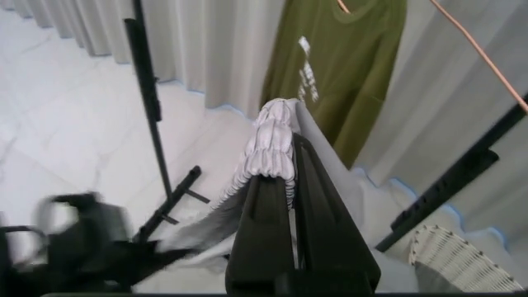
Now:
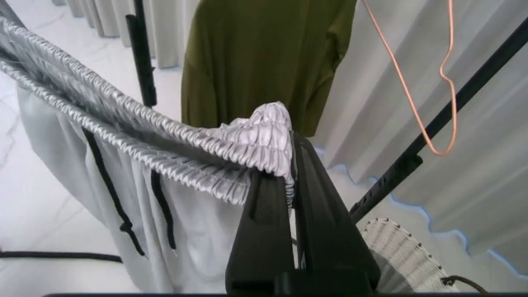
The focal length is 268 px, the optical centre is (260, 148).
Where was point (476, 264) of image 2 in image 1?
[519, 263]
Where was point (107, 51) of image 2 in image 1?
[98, 71]
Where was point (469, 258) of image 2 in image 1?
[510, 256]
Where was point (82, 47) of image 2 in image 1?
[72, 68]
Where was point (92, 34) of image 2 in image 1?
[81, 54]
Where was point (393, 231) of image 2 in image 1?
[443, 239]
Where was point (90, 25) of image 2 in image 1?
[79, 45]
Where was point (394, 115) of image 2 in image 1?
[417, 110]
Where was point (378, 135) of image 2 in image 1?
[399, 133]
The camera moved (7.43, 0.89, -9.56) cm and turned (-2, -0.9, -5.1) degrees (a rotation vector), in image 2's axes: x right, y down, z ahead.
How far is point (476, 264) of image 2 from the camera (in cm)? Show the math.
Same point in image 1: (519, 263)
Lens distortion: small
Corrected for the turn = (519, 263) rotated by (2, 0.9, 5.1) degrees = (512, 276)
Parallax in x = 512 − 476 = 36 px
Pixels from centre = 512 − 260 = 252 px
Depth = (focal length × move right − pixels from centre × move ahead) / parallax = (268 × 7.43 − 252 × (-9.56)) / 36 = (1991.24 − (-2409.12)) / 36 = 4400.36 / 36 = 122.2 cm
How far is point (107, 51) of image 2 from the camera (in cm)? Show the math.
Same point in image 1: (98, 71)
Lens distortion: small
Corrected for the turn = (98, 71) rotated by (2, 0.9, 5.1) degrees = (110, 48)
Parallax in x = 110 − 107 = 3 px, too small to triangulate
Estimated depth ≈ 172.0 cm
